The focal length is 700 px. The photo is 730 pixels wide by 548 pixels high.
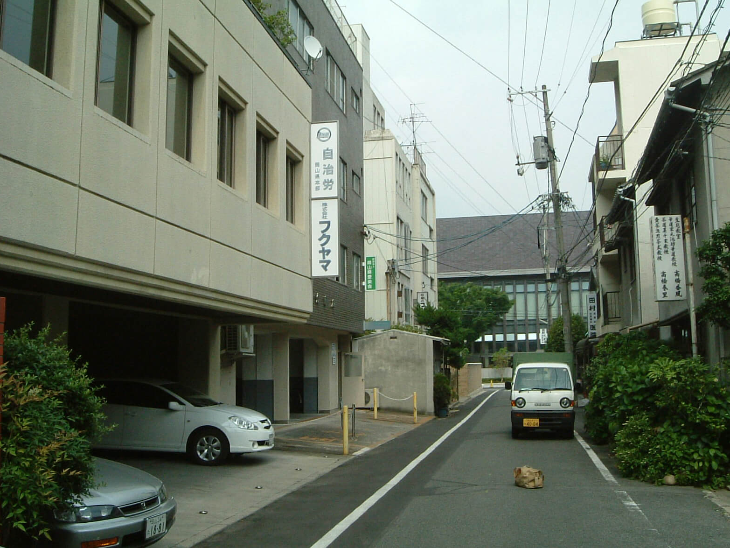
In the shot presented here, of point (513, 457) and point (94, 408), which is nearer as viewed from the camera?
point (94, 408)

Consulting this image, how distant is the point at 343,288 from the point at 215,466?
11.9m

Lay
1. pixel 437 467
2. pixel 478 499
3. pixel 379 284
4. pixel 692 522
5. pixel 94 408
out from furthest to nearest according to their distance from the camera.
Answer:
pixel 379 284 → pixel 437 467 → pixel 478 499 → pixel 692 522 → pixel 94 408

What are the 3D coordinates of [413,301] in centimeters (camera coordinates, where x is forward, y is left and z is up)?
(4406, -310, -173)

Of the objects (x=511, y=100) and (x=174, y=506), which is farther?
(x=511, y=100)

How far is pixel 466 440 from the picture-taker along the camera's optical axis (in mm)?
18048

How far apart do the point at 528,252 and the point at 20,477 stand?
73.8 m

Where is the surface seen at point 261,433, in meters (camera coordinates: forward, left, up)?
(12.94, 1.93, -2.97)

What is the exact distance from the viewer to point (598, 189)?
96.9ft

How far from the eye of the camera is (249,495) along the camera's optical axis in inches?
412

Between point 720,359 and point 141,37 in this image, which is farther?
point 720,359

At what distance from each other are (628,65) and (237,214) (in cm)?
2212

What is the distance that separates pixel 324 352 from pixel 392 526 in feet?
58.9

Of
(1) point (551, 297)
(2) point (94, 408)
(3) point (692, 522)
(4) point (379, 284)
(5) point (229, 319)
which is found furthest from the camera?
(1) point (551, 297)

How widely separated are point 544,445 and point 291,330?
868 centimetres

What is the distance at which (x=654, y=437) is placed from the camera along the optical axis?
11306 mm

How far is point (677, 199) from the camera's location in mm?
17721

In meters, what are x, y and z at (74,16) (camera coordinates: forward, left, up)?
(7.91, 3.30, 2.93)

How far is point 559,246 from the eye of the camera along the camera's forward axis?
27.3 meters

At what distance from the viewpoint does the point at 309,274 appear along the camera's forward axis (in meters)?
16.4

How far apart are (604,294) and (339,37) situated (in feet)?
53.1

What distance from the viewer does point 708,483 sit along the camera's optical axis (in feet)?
34.7

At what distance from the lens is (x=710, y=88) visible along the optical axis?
12830 mm
